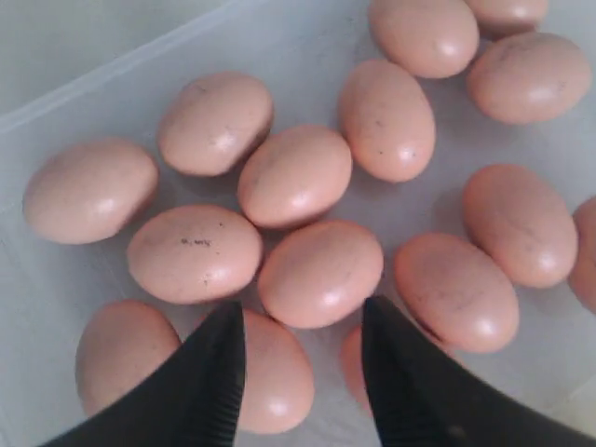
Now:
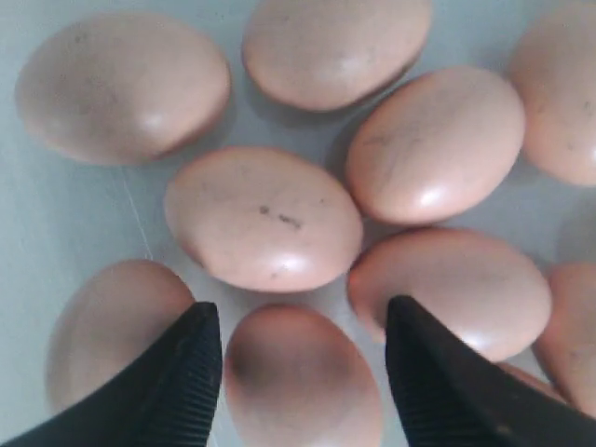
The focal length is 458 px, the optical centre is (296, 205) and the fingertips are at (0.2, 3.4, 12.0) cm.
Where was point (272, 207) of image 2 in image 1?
[188, 237]
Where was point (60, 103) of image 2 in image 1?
[50, 208]
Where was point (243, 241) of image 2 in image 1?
[175, 263]
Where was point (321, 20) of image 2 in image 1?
[193, 116]
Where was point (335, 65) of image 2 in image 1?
[210, 143]
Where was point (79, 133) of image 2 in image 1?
[65, 223]
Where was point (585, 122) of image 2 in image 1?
[381, 133]
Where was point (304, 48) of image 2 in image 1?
[188, 137]
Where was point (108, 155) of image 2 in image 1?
[86, 235]
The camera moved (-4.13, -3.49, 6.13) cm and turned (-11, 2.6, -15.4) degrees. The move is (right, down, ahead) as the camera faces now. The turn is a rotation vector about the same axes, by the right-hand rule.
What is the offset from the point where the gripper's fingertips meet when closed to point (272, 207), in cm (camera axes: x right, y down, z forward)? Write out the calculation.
Same point in image 1: (188, 237)
Lens distortion: small
With the camera's turn undone = (188, 237) rotated by (11, -2.6, 15.4) degrees = (172, 116)
Disparity in x = 172 - 272 = -100 px
Pixels from centre = 172 - 296 = -124 px
Depth = (focal length * move right - pixels from centre * move ahead) / disparity = (458 * (-4.13) - (-124) * 6.13) / (-100) = (-1891.54 - (-760.12)) / (-100) = -1131.42 / (-100) = 11.3 cm
Right of the camera = (x - centre x) * depth / focal length = (272 - 296) * 11.3 / 458 = -0.6 cm
Down from the camera = (y - centre y) * depth / focal length = (207 - 205) * 11.3 / 458 = 0.0 cm
Offset = (right, down, depth) - fingertips = (-0.6, 0.0, 11.3) - (0.2, 3.4, 12.0) = (-0.8, -3.4, -0.7) cm
Between the fingers? no
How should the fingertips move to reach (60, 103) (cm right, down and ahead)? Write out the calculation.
Same point in image 1: (50, 208)
Lens distortion: small
With the camera's turn undone = (50, 208) rotated by (11, -2.6, 15.4) degrees = (35, 46)
Disparity in y = 46 - 103 = -57 px
Pixels from centre = 46 - 205 = -159 px
Depth = (focal length * move down - pixels from centre * move ahead) / disparity = (458 * (-3.49) - (-159) * 6.13) / (-57) = (-1598.42 - (-974.67)) / (-57) = -623.75 / (-57) = 10.9 cm
Right of the camera = (x - centre x) * depth / focal length = (60 - 296) * 10.9 / 458 = -5.6 cm
Down from the camera = (y - centre y) * depth / focal length = (103 - 205) * 10.9 / 458 = -2.4 cm
Offset = (right, down, depth) - fingertips = (-5.6, -2.4, 10.9) - (0.2, 3.4, 12.0) = (-5.8, -5.8, -1.1) cm
Between the fingers? no
